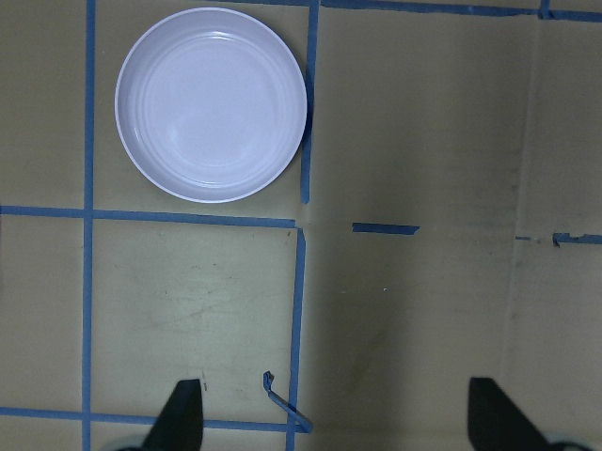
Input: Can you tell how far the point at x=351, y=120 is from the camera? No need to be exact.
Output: approximately 47cm
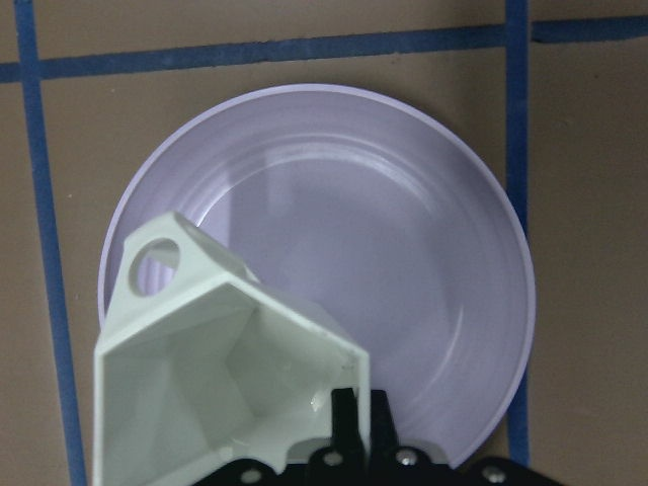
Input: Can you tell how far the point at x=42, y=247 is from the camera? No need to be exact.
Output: approximately 25cm
